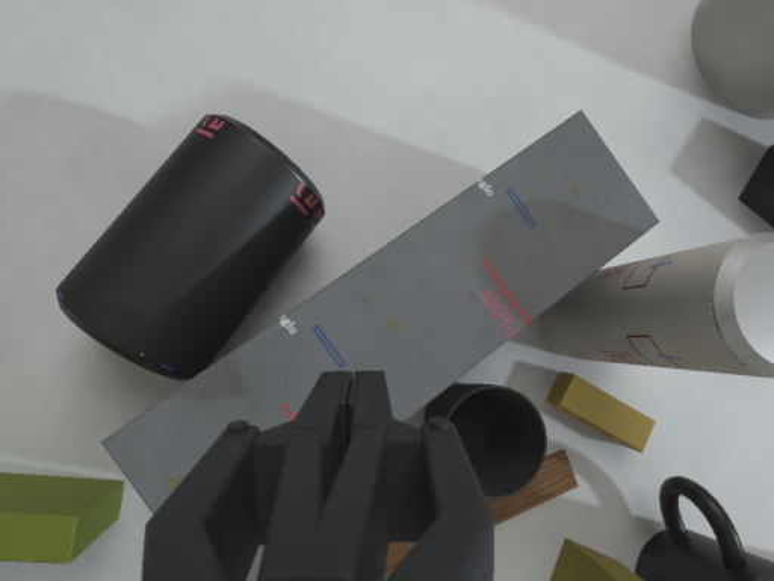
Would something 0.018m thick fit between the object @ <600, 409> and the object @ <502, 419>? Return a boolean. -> True
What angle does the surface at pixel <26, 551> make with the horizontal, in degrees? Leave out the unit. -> 0
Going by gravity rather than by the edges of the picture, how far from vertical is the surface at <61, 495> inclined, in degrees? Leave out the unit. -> 0
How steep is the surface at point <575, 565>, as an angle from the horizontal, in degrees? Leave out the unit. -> 90
